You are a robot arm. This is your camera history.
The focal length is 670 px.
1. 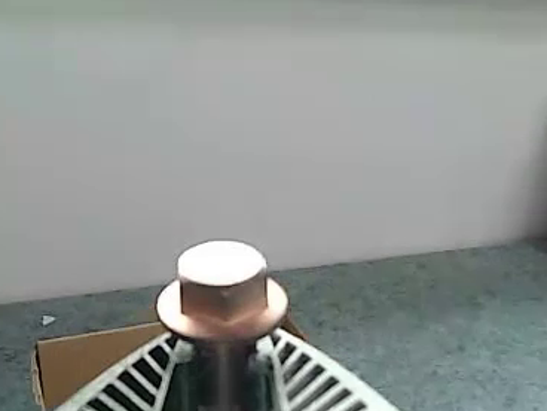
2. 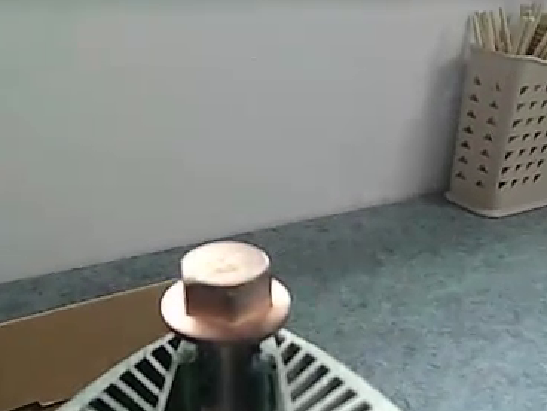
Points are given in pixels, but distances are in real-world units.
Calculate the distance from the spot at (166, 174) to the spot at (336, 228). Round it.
Roughly 7 inches
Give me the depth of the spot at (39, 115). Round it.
Roughly 19 inches
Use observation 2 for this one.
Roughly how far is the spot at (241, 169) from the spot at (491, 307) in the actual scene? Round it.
Roughly 9 inches
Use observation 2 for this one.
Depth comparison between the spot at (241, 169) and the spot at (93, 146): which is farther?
The spot at (241, 169)
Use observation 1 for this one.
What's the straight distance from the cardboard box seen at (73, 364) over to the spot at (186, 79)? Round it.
Roughly 9 inches
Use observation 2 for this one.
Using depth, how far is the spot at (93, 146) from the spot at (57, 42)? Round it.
Roughly 3 inches
